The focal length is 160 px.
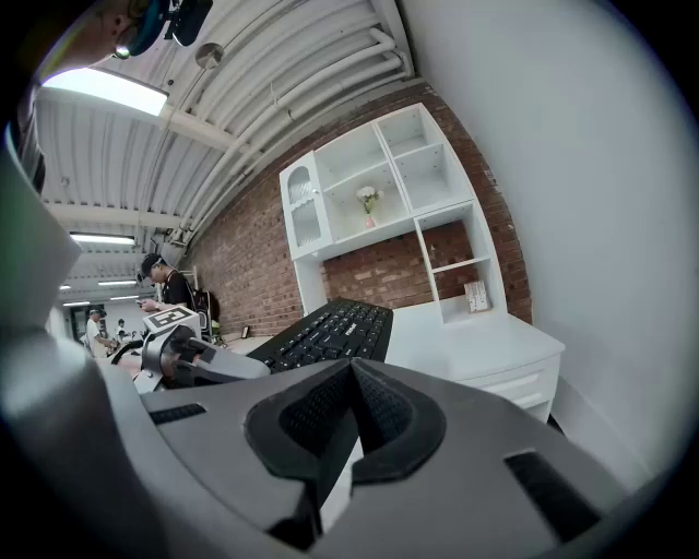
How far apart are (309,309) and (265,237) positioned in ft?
3.283

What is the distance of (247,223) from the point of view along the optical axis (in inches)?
66.42

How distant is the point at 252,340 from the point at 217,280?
1206 millimetres

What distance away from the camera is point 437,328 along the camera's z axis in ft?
2.084

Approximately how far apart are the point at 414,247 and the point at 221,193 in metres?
2.435

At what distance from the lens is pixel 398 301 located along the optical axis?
3.438ft

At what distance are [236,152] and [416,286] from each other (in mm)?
2159

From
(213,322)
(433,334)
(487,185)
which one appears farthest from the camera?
(213,322)

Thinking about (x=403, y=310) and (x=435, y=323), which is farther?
(x=403, y=310)

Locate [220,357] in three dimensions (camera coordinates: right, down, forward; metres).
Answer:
(-0.135, 0.083, 0.134)

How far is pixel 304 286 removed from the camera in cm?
104.8

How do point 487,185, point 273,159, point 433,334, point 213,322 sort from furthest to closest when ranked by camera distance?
point 273,159
point 213,322
point 487,185
point 433,334

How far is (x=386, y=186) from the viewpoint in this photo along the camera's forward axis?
3.110 feet

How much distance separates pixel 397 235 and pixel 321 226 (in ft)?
1.457

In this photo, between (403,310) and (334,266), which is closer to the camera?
(403,310)

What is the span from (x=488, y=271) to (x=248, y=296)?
2088 mm

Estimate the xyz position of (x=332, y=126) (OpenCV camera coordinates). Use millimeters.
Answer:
(-171, -1425, 1218)

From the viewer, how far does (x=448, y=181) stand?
2.609 ft

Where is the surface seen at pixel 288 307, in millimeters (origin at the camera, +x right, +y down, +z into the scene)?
(-560, 267, 1427)

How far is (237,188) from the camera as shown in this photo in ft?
5.624

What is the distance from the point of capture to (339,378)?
89 mm

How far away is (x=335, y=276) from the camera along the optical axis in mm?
1224
